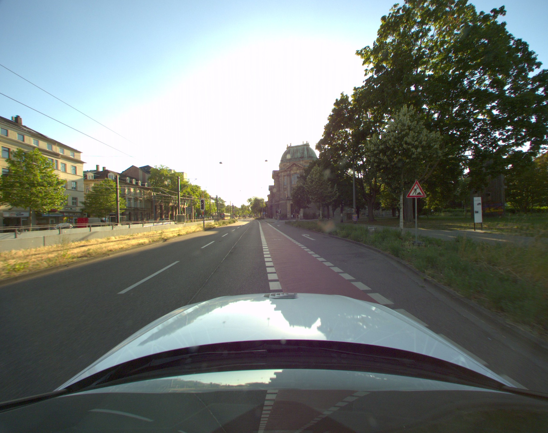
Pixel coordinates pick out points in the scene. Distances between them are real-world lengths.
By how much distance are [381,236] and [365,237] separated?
1.48m

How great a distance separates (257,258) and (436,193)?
23597mm

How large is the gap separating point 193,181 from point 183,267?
2500 centimetres

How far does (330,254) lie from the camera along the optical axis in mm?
8095

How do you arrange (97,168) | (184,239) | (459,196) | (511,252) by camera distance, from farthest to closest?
(97,168) → (459,196) → (184,239) → (511,252)

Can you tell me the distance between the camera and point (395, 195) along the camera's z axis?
35.1 ft

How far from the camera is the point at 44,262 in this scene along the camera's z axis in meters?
6.22

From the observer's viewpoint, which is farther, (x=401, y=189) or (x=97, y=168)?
(x=97, y=168)

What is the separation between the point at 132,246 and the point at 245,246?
5.34 m

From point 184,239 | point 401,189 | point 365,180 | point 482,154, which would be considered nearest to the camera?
point 401,189

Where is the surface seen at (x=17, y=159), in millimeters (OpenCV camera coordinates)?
(-37317, -7964, 29443)

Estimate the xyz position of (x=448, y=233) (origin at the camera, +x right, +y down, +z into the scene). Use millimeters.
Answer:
(10108, 1038, 12144)

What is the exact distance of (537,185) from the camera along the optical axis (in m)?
32.9

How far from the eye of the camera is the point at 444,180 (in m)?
22.8

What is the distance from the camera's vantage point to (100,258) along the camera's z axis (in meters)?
7.48

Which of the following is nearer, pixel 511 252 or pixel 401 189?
pixel 511 252

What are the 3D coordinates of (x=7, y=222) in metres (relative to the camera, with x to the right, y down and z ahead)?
(-46.82, 1.22, 35.53)

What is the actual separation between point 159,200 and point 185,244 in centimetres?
6948

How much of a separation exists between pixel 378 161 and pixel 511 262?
24.6ft

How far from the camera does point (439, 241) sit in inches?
337

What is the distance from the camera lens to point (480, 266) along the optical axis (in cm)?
503

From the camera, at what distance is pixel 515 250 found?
15.1 ft

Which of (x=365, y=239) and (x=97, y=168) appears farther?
(x=97, y=168)
